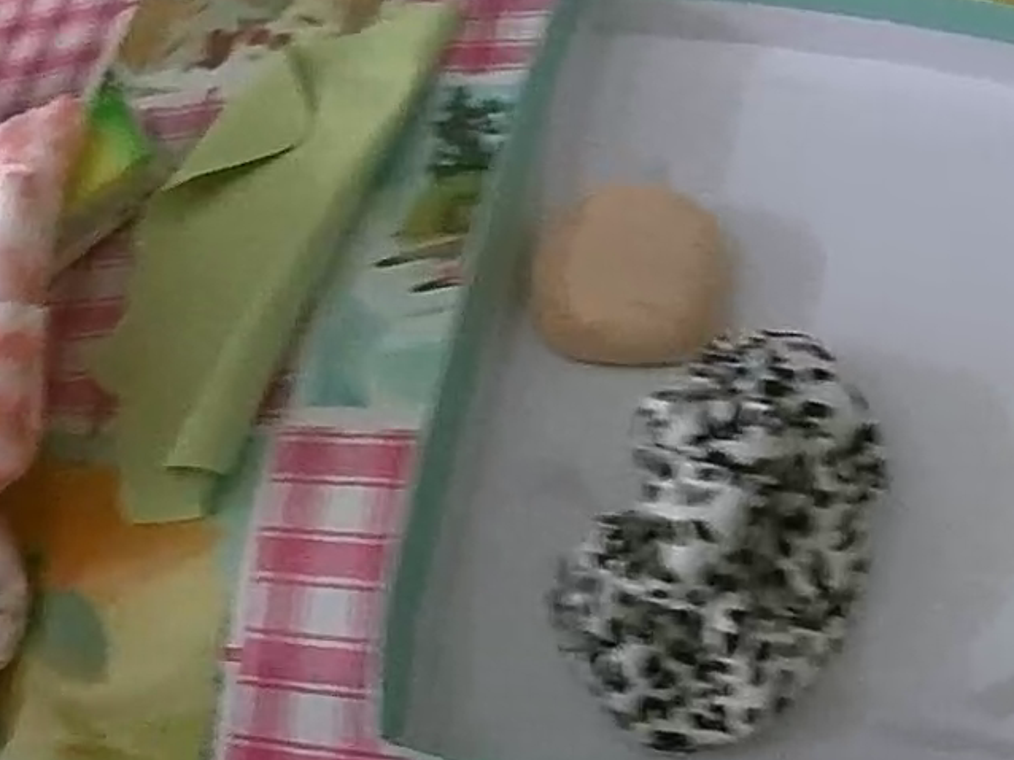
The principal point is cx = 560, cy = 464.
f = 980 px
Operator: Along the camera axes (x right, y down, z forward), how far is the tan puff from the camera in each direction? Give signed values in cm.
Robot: 1.2, -5.8, 22.9
